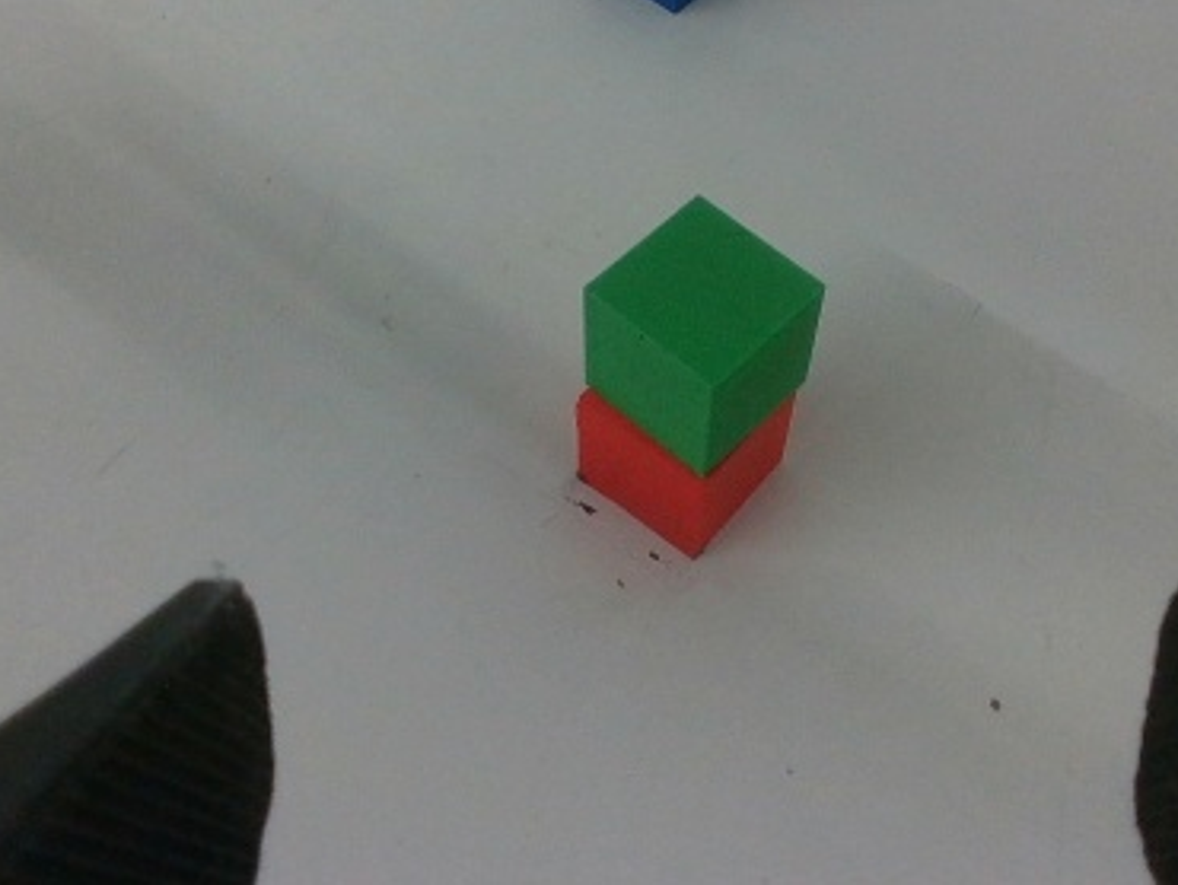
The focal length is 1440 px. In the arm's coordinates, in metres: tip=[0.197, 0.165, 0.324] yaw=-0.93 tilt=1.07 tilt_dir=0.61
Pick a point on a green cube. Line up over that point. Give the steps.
Green cube: pixel (702, 307)
Spot straight below the gripper: below the picture
Offset right in the picture ≈ 0.024 m
Offset up in the picture ≈ 0.211 m
Picture right, in the arm's axes = (cos(yaw), sin(yaw)) = (cos(-0.93), sin(-0.93)) = (0.598, -0.802)
Picture up, in the arm's axes = (-sin(yaw), cos(yaw)) = (0.802, 0.598)
Move = offset right × picture right + offset up × picture up = 0.024 × (0.598, -0.802) + 0.211 × (0.802, 0.598) = (0.184, 0.107) m
New position = tip + move = (0.197, 0.165) + (0.184, 0.107) = (0.381, 0.272) m
Length of the move = √(0.184² + 0.107²) = 0.213 m
Lined up before the move (within 0.02 m)? 0.213 ≥ 0.02, so no
